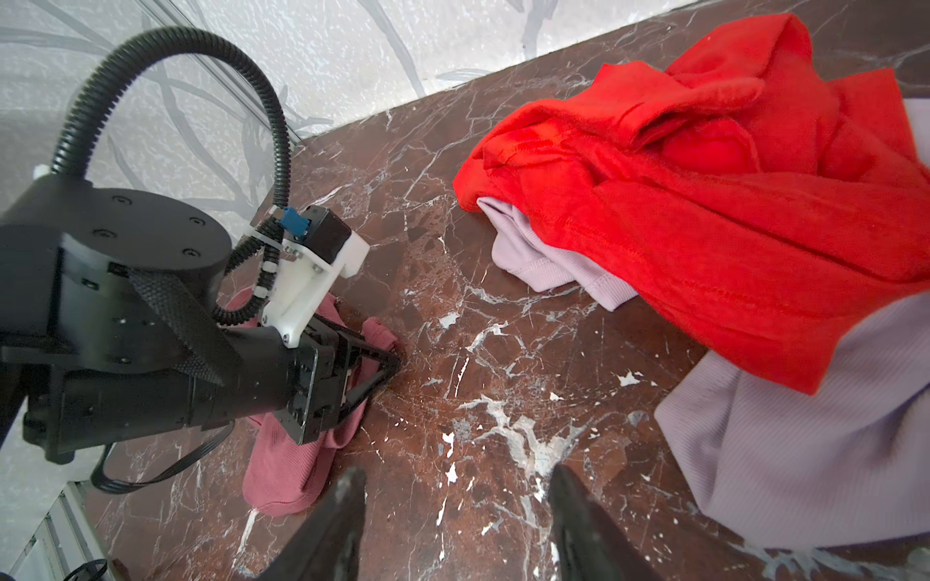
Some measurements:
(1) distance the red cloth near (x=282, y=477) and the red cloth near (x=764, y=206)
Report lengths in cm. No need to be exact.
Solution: 35
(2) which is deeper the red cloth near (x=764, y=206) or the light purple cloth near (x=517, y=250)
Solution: light purple cloth
